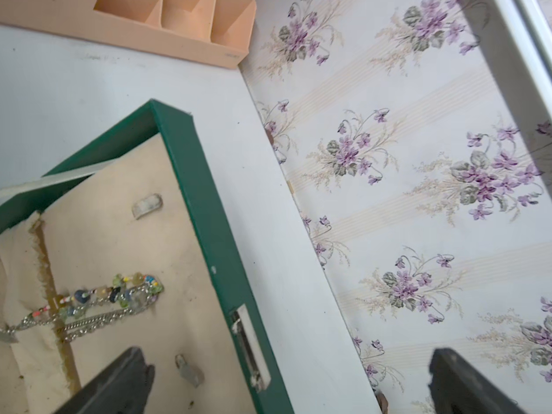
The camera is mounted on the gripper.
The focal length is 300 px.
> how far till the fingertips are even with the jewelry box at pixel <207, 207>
6.4 centimeters
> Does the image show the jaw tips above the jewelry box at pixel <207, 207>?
No
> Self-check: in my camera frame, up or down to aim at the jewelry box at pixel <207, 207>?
Up
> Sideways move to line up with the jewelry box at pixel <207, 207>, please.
3.8 centimeters left
